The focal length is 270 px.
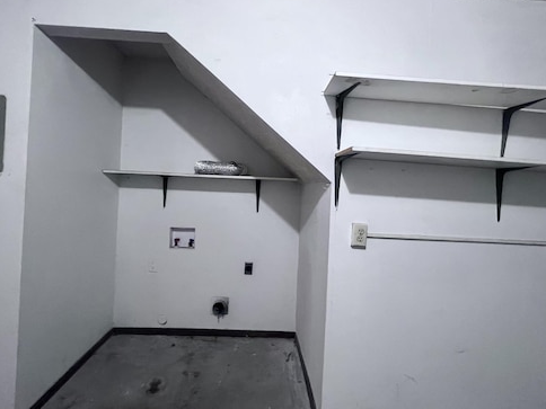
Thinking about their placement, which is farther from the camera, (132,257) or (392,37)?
(132,257)

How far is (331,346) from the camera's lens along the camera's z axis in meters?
1.39

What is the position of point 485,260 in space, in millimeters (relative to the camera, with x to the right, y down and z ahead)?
(1054, 270, 1393)

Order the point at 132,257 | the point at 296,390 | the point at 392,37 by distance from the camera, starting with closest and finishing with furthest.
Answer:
the point at 392,37 → the point at 296,390 → the point at 132,257

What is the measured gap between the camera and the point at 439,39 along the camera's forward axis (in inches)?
50.6

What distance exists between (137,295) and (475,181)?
2425 millimetres

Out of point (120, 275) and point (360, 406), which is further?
point (120, 275)

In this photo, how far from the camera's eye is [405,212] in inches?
53.2

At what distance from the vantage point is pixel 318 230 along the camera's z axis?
5.19ft

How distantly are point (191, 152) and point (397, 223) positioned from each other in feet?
5.28

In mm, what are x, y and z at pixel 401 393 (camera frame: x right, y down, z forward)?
(626, 921, 1422)

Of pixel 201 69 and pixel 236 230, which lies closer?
pixel 201 69

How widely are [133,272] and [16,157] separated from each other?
4.00 ft

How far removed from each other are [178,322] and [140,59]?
217 cm

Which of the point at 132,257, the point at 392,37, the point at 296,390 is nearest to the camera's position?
the point at 392,37

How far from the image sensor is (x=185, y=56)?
4.47 ft

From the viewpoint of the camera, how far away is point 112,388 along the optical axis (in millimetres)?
1683

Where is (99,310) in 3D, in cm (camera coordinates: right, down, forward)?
(-128, 77, 202)

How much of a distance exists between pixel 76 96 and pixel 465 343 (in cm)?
256

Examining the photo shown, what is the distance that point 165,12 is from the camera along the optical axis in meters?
1.21

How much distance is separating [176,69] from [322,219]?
1706 mm

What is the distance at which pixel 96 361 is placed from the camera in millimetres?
1913

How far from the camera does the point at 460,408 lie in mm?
1444
